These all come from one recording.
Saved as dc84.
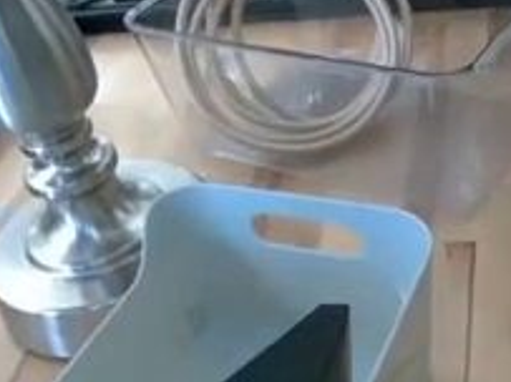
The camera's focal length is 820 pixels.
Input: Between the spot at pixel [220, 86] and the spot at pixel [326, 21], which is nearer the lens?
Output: the spot at pixel [220, 86]
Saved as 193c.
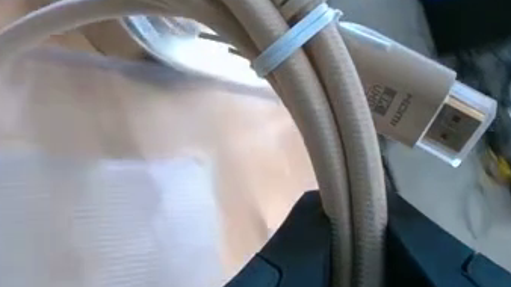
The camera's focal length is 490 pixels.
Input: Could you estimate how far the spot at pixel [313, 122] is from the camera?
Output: 9 centimeters
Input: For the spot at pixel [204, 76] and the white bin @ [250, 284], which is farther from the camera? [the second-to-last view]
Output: the spot at pixel [204, 76]
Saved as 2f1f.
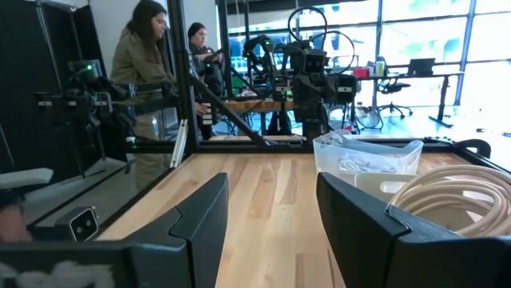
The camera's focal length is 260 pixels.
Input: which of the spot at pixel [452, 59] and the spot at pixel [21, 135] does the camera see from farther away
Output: the spot at pixel [452, 59]
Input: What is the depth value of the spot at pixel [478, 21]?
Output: 349 centimeters
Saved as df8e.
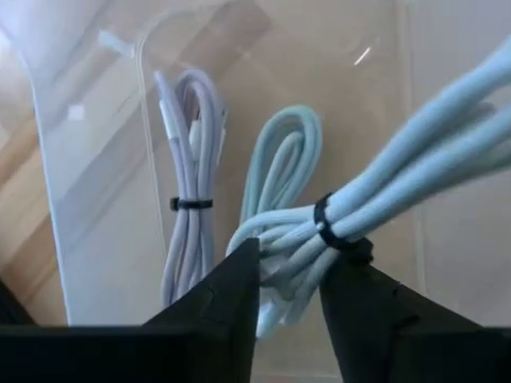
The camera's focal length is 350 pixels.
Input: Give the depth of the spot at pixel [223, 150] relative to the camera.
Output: 17 centimeters
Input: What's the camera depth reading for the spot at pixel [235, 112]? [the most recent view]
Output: 17 centimeters
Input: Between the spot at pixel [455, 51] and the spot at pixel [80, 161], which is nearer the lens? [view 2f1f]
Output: the spot at pixel [80, 161]
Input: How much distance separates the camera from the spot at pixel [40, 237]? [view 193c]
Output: 26 centimeters
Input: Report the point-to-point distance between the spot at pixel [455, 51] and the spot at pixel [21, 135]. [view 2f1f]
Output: 519 centimeters
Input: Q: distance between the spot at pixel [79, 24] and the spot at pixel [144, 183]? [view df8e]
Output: 9 centimeters
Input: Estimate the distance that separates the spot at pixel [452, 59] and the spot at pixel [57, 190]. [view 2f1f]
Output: 511 centimeters
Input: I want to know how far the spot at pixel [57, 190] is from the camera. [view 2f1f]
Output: 246 centimeters
